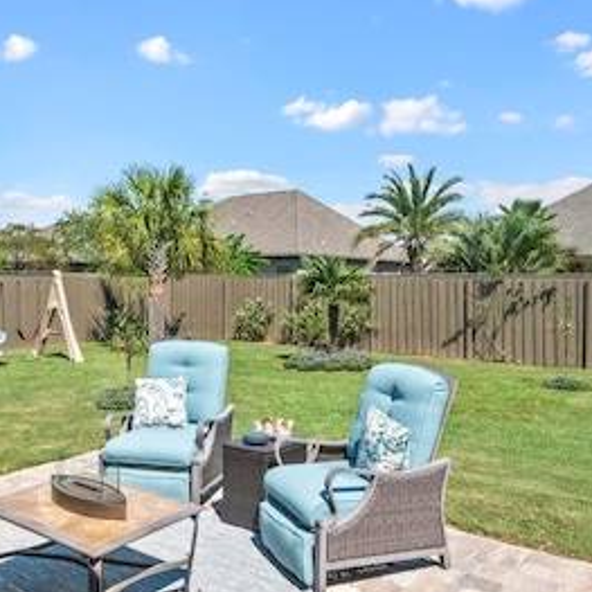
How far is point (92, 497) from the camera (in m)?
3.275
